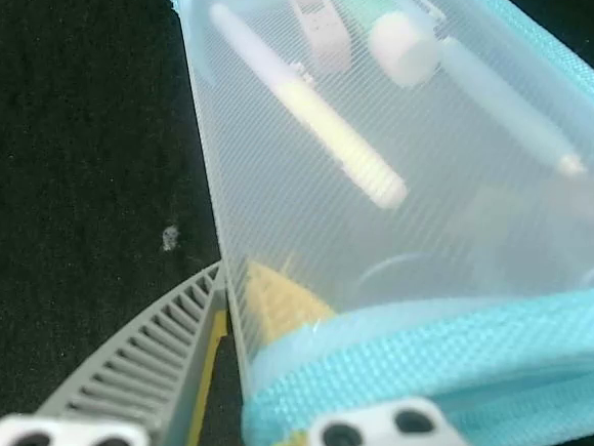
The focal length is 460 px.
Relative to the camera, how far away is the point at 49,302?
0.219 m

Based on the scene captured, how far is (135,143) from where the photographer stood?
0.718 feet

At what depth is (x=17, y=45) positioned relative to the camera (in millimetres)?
220

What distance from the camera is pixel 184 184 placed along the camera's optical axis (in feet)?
0.720

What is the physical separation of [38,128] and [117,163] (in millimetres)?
42

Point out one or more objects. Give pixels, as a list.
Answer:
- zipper (236, 302)

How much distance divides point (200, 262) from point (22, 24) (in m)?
0.145

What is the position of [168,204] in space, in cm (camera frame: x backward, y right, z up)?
(-21.9, -6.1, 0.9)

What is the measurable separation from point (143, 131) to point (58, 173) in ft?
0.149

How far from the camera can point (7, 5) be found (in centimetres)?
21.9

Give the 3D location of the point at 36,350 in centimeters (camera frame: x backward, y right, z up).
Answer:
(-21.9, -12.3, -6.0)

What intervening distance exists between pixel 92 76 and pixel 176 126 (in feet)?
0.155

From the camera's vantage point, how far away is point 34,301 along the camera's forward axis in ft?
0.720

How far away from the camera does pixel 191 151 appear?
0.219 meters

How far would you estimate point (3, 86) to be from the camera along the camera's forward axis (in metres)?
0.220
